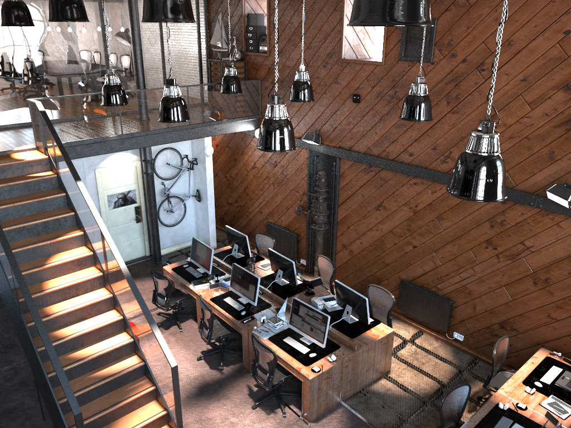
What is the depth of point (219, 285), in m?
8.570
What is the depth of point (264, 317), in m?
7.794
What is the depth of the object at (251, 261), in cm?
925.4
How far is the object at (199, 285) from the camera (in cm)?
868.6
